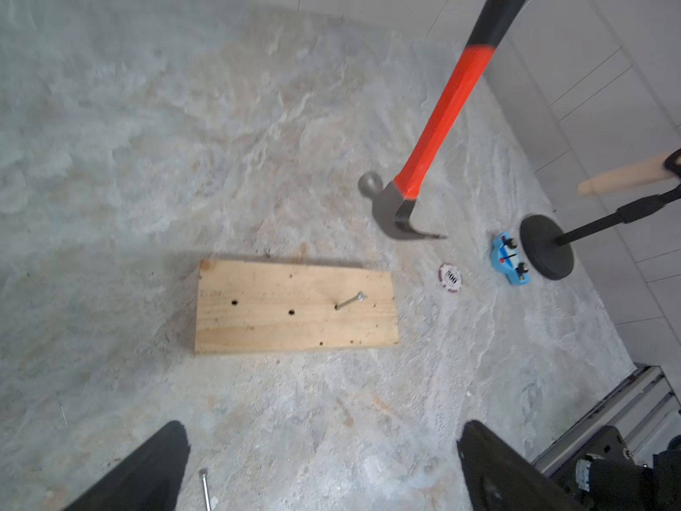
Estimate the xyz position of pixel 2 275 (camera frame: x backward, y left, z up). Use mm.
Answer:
(-211, 270, -15)

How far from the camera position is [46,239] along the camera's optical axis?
0.23m

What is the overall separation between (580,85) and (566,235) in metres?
0.29

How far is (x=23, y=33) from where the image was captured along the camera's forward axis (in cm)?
28.2

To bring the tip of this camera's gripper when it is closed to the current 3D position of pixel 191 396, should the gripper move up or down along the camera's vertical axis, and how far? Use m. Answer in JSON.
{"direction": "down", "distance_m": 0.060}

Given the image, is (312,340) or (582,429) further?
(582,429)

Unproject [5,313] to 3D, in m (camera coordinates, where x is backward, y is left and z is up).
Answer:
(-0.205, 0.260, -0.041)

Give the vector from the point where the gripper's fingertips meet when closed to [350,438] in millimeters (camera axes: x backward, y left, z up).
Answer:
(-187, -14, -117)

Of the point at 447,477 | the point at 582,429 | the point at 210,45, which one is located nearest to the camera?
the point at 447,477

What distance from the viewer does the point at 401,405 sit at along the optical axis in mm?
314

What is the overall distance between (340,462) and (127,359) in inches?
8.36

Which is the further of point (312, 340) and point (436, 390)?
point (436, 390)

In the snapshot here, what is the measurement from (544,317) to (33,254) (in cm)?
62.7

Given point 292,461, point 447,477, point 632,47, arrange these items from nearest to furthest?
point 292,461 → point 447,477 → point 632,47

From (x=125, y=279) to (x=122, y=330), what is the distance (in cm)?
4.3

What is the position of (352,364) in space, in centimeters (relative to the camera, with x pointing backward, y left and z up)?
(-30.7, -1.2, -11.2)

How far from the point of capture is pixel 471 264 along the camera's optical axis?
1.422 feet

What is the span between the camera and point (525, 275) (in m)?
0.45

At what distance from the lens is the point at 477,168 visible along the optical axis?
52.1cm

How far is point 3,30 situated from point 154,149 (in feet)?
0.58

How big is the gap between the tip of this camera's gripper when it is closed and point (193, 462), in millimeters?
203

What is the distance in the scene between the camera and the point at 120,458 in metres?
0.20

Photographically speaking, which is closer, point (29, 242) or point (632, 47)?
point (29, 242)

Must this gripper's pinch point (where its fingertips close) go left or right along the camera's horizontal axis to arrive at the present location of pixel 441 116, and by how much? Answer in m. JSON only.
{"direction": "right", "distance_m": 0.071}

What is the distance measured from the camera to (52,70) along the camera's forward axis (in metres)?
0.28

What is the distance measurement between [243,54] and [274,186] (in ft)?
0.63

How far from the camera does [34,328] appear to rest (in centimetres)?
20.8
